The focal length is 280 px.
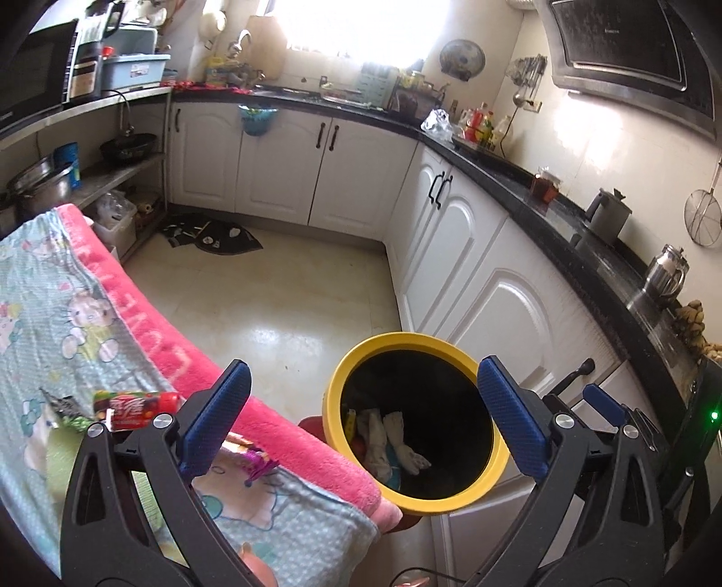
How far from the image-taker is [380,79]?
1.365 meters

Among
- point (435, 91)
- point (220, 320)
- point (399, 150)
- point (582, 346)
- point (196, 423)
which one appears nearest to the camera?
point (196, 423)

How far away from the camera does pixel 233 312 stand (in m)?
0.998

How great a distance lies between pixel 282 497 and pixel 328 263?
1.275 metres

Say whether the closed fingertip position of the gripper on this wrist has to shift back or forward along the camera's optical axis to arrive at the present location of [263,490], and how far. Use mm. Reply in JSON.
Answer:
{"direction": "forward", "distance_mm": 39}

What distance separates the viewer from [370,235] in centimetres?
149.5

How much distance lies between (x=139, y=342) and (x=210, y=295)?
88.1 centimetres

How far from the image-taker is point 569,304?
1.100ft

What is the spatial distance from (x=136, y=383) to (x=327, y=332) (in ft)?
2.905

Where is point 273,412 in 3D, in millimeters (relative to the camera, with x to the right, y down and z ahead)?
(-82, 119, 236)

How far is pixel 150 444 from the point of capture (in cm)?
4.9

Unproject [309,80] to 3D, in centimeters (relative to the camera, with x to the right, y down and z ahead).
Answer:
(-31.4, -128.6, 135.8)

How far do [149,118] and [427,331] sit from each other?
5.374 feet

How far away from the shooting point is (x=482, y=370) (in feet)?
0.343

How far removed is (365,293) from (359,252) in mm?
329

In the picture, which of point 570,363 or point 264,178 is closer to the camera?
point 570,363

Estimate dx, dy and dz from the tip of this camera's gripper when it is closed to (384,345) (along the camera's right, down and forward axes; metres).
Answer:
(0.036, 0.049, 0.268)

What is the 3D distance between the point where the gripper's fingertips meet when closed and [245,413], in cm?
16.0

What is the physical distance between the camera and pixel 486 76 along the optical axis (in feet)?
4.268

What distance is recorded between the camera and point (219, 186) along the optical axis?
124.9cm

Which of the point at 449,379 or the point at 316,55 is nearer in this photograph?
the point at 449,379

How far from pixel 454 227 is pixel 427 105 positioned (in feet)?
3.706

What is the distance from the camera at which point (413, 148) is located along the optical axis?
46.62 inches

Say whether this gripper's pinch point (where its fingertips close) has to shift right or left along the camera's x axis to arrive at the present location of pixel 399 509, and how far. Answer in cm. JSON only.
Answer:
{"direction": "right", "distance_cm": 3.9}

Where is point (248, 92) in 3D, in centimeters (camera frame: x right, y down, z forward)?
(-51.6, -90.1, 97.8)

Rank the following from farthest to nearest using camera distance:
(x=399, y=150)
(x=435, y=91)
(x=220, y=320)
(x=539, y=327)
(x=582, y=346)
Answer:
(x=435, y=91), (x=399, y=150), (x=220, y=320), (x=539, y=327), (x=582, y=346)
